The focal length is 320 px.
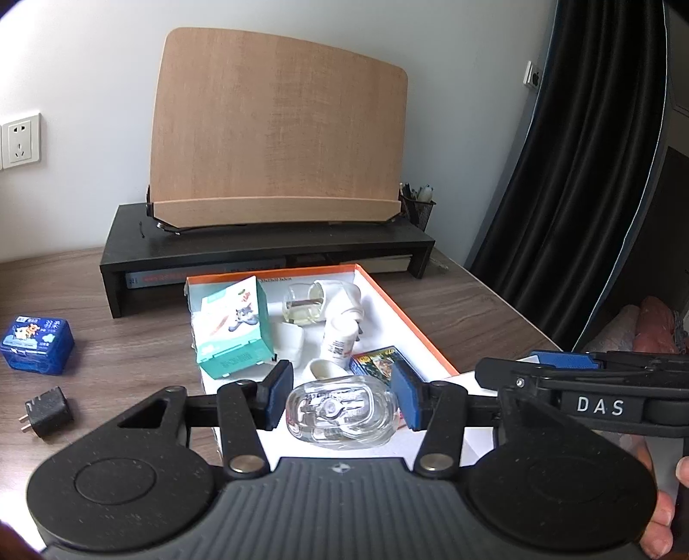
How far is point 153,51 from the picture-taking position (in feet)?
1.04

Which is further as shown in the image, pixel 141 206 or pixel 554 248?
pixel 554 248

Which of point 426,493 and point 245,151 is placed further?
point 245,151

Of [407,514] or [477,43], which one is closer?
[407,514]

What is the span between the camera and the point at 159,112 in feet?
0.99

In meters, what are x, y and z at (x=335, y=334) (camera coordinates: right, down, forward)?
(-0.007, 0.039, 0.303)

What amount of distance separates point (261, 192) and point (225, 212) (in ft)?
0.19

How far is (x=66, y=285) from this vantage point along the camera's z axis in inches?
13.16

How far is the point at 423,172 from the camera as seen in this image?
0.70m

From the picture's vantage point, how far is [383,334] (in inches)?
15.49

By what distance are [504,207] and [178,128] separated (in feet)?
2.71

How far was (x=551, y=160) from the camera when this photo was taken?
674 millimetres

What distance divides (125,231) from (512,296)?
3.054 feet

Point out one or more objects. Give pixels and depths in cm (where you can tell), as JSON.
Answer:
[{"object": "blue packet", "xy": [37, 345]}, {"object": "orange-rimmed box", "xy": [414, 328], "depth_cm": 34.8}, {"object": "white pill bottle", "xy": [340, 340], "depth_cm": 30.4}, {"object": "clear glass bottle", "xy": [342, 414]}, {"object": "picture card", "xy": [377, 362], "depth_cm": 33.0}]

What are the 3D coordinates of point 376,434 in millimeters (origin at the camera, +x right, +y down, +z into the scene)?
(13, 53, 113)

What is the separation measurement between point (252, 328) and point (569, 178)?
32.82 inches

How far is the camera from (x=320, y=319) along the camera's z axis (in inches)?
14.86

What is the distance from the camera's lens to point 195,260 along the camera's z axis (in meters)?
0.34
